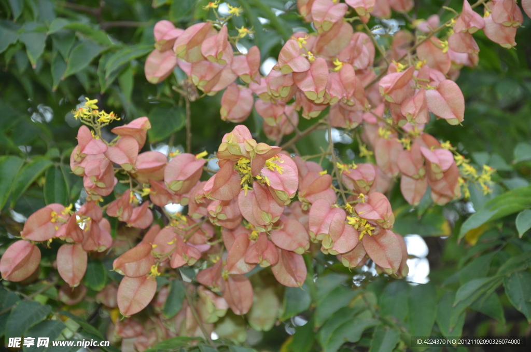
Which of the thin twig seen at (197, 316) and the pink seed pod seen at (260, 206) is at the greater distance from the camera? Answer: thin twig
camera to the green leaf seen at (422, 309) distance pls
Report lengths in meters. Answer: 0.794
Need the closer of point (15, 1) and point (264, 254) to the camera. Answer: point (264, 254)
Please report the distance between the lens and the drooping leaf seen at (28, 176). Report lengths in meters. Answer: 0.761
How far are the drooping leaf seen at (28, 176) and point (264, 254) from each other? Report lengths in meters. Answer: 0.276
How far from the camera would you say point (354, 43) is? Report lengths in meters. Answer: 0.742
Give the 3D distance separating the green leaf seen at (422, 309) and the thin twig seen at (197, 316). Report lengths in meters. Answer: 0.250
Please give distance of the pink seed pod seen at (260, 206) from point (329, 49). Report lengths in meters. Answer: 0.214
